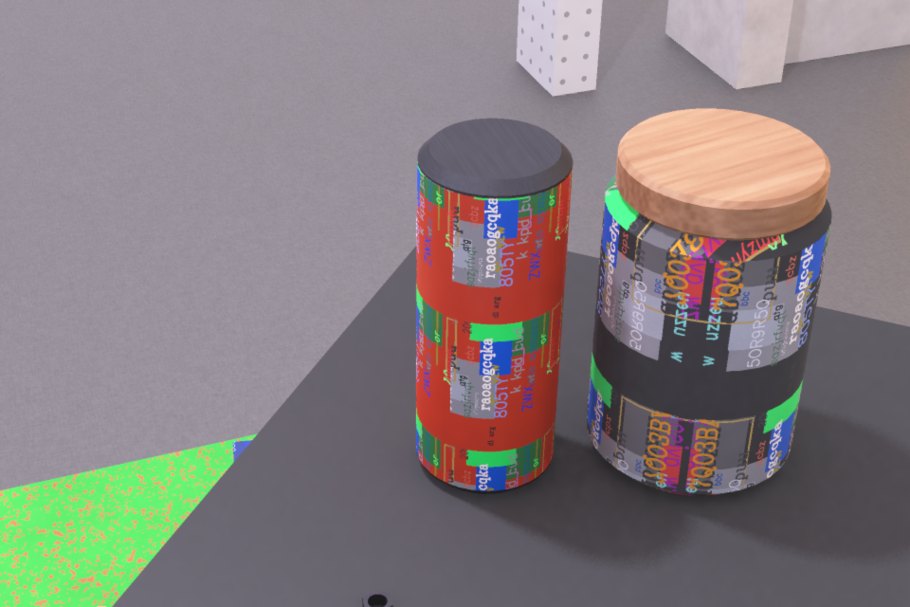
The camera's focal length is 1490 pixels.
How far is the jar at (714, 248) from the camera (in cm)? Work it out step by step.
Real size ≈ 14.3 cm
Edge pixels: (694, 495), (726, 109)
Size in the image = sqrt((726 - 694)^2 + (495 - 109)^2) = 387 px
Depth = focal length * real size / size in the image = 1490 * 14.3 / 387 = 55.1 cm
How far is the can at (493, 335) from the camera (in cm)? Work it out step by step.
Real size ≈ 13.9 cm
Edge pixels: (492, 493), (495, 119)
Size in the image = sqrt((495 - 492)^2 + (493 - 119)^2) = 374 px
Depth = focal length * real size / size in the image = 1490 * 13.9 / 374 = 55.4 cm
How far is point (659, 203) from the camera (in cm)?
50.1
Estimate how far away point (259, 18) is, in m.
3.37
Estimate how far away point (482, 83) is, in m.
3.10
